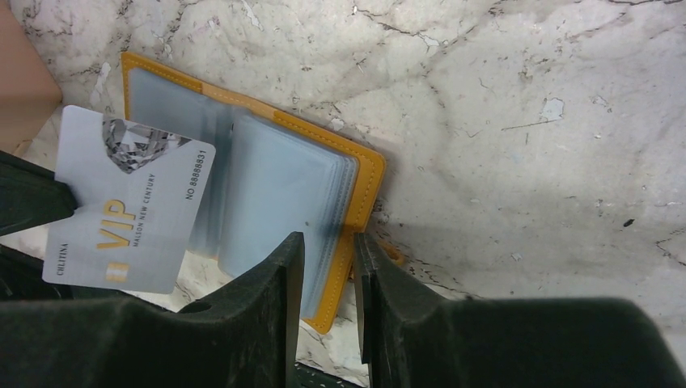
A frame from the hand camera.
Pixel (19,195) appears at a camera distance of 5.1 inches.
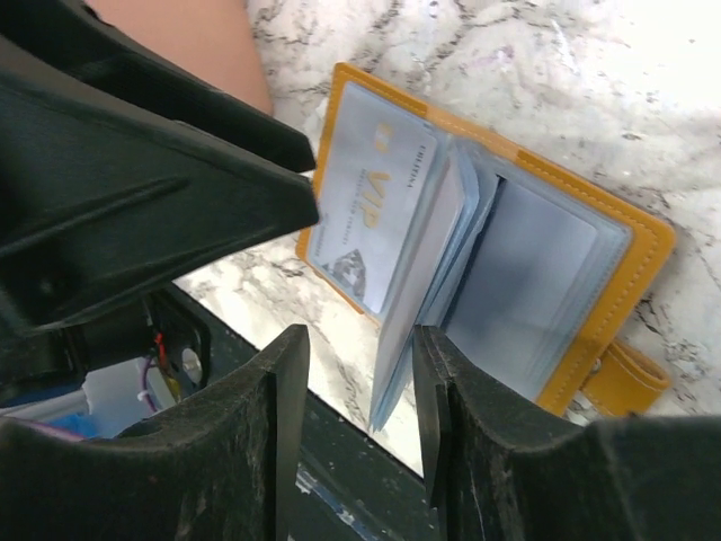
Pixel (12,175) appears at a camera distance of 4.7 inches.
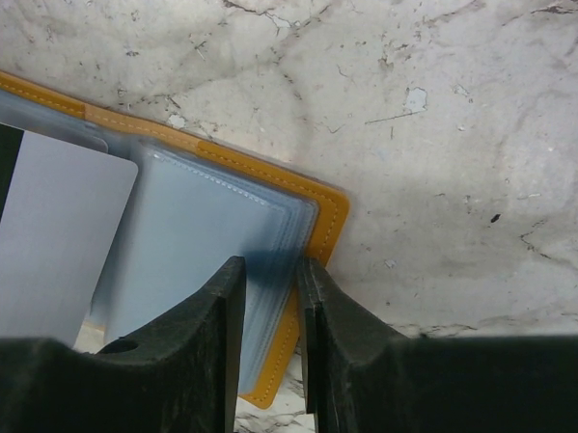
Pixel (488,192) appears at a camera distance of 5.4 inches.
